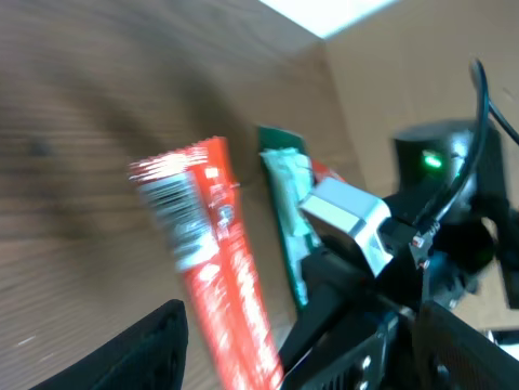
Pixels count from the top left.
Operator question: how far should I jog the arm left/right and up/down to center on the red packet @ (x=183, y=178)?
Options: right: 4cm; up: 2cm | left: 4cm; down: 2cm | right: 4cm; down: 2cm | left: 4cm; up: 2cm
left: 4cm; up: 2cm
How far forward of the tool tip is the red packet @ (x=183, y=178), along the tool axis?
Options: 4cm | 6cm | 9cm
4cm
